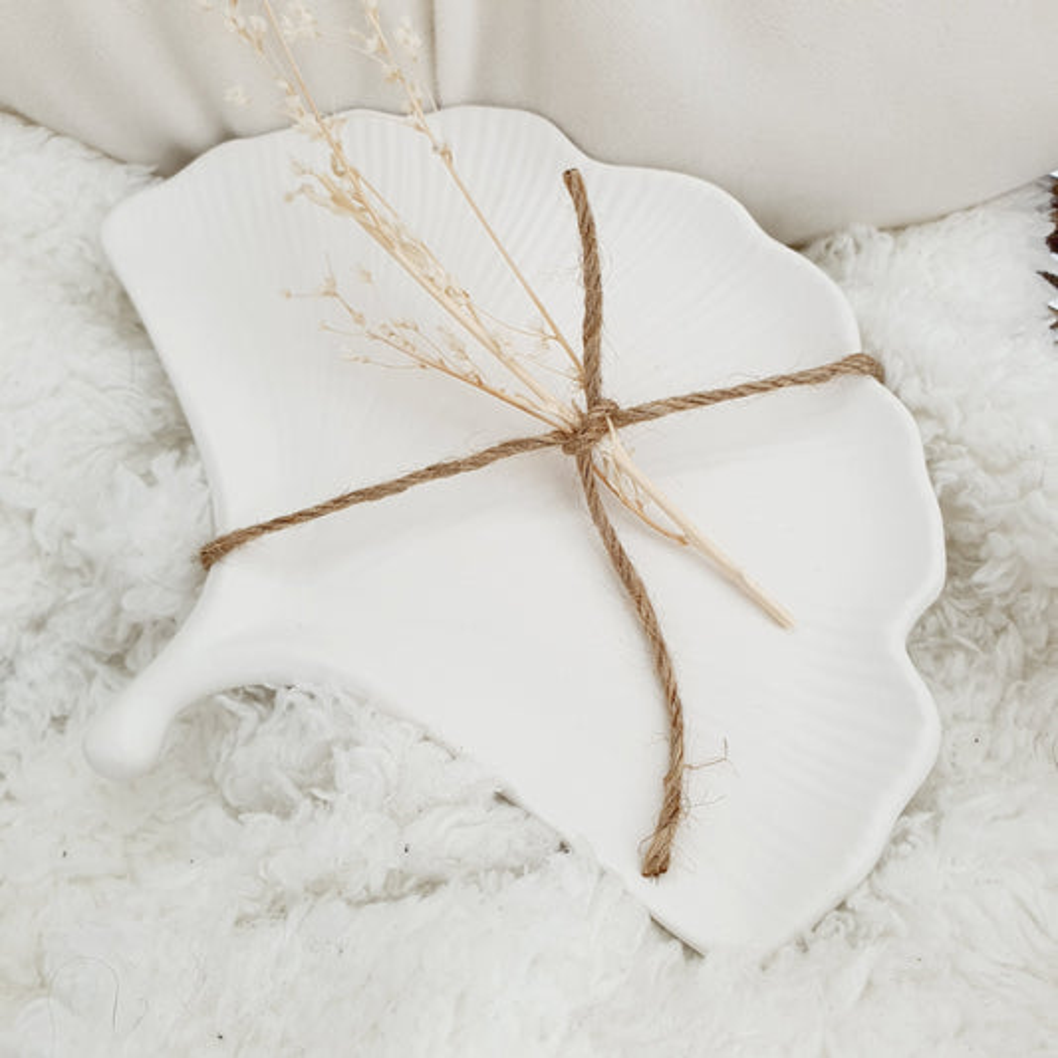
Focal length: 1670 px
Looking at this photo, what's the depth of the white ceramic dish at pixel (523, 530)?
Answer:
40 centimeters.
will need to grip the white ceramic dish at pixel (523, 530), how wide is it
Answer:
23 centimeters.
